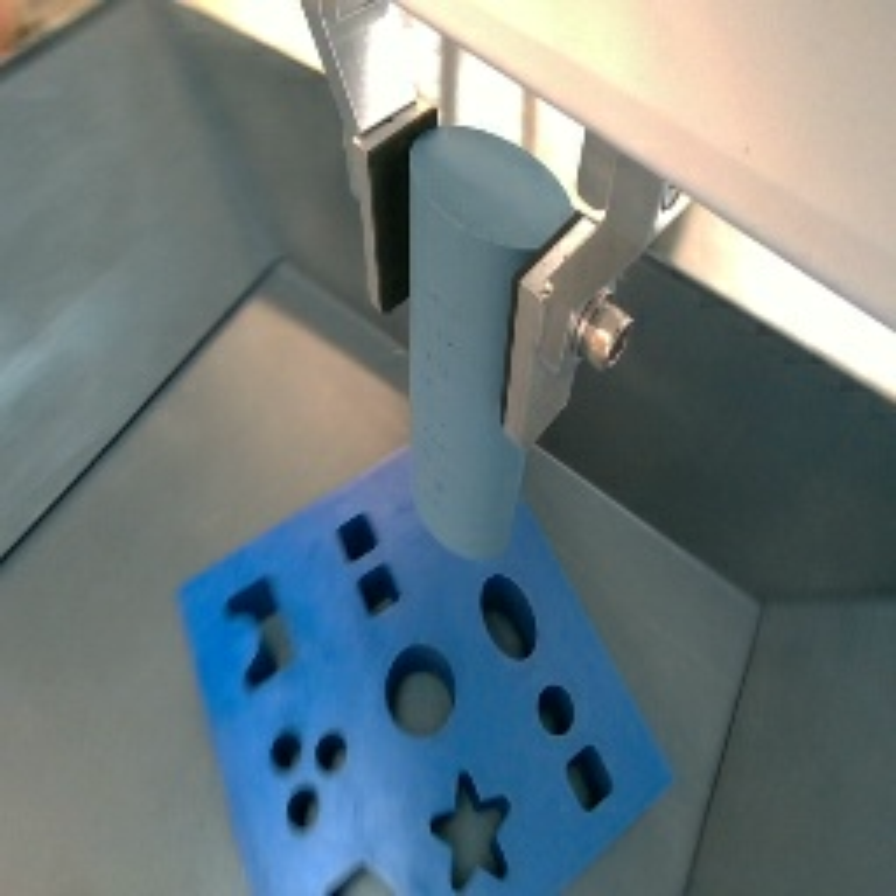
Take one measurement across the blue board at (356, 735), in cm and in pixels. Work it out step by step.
True size ~ 22.8 cm
Edges: (231, 802), (584, 616)
Size in the image = sqrt((584 - 231)**2 + (802 - 616)**2) = 399 px
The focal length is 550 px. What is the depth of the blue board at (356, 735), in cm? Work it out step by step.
Distance = focal length * true size / size in the image = 550 * 22.8 / 399 = 31.4 cm
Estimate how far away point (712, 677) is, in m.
0.389
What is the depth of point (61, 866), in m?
0.336
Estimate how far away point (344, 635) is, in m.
0.347
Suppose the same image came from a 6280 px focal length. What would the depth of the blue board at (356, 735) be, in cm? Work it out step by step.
Distance = focal length * true size / size in the image = 6280 * 22.8 / 399 = 358.9 cm
